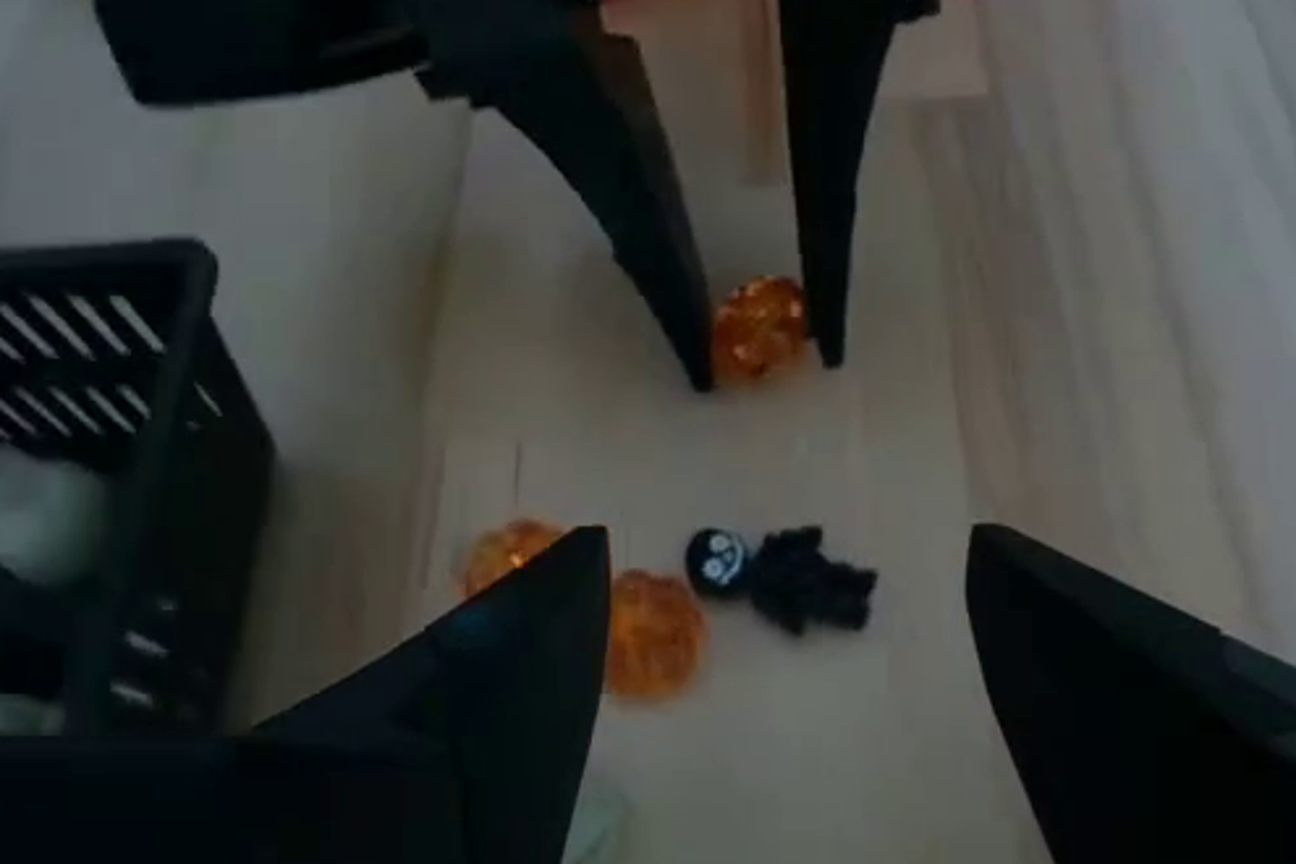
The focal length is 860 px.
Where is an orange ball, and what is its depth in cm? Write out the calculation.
Location: (763, 310)
Edges: (760, 278), (760, 378)
Size in the image = 378 - 278 = 100 px
True size ~ 2.1 cm
Depth = focal length * true size / size in the image = 860 * 2.1 / 100 = 18.1 cm
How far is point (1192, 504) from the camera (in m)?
0.17
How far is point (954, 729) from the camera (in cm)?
15.0
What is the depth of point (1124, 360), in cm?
18.0
